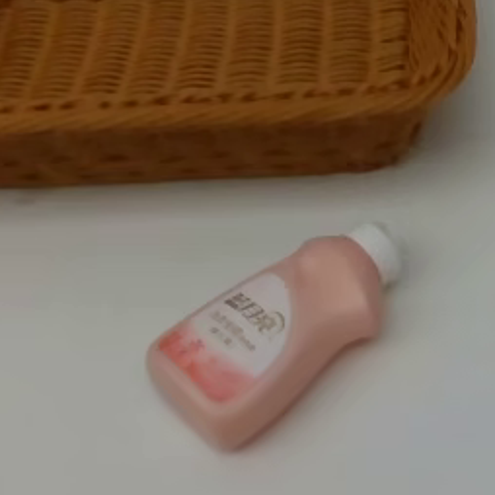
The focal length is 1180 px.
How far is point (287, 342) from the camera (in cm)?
45.4
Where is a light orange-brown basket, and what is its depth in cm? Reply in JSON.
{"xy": [242, 22], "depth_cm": 63.8}
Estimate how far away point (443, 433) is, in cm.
45.7
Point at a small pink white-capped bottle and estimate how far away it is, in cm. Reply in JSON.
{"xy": [234, 365], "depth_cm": 44.6}
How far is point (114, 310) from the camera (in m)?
0.510
